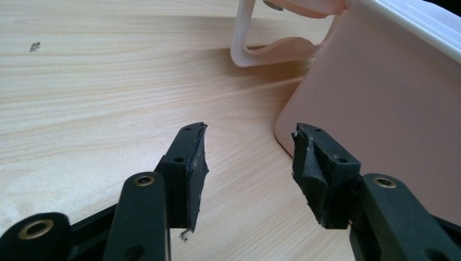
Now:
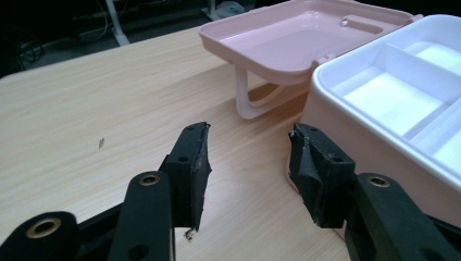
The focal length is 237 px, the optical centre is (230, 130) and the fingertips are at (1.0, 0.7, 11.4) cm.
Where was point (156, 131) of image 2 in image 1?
[120, 54]
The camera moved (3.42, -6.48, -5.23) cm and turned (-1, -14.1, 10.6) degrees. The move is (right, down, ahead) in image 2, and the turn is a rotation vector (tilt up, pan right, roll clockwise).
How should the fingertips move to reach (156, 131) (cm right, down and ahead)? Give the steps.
Same point in image 1: (120, 54)
Lens distortion: small
With the camera's turn undone = (120, 54) rotated by (1, 14.1, -10.6) degrees = (173, 71)
Parallax in y = 71 - 131 = -60 px
Pixels from centre = 71 - 130 = -59 px
Depth = (focal length × move down - pixels from centre × move ahead) / parallax = (237 × (-6.48) - (-59) × (-5.23)) / (-60) = (-1535.76 - 308.57) / (-60) = -1844.33 / (-60) = 30.7 cm
Right of the camera ≈ -9.7 cm
Down from the camera ≈ 0.0 cm
Offset = (right, down, depth) - fingertips = (-9.7, 0.0, 30.7) - (1.0, 0.7, 11.4) = (-10.7, -0.7, 19.3) cm
Would closing now pinch that exact spot? no
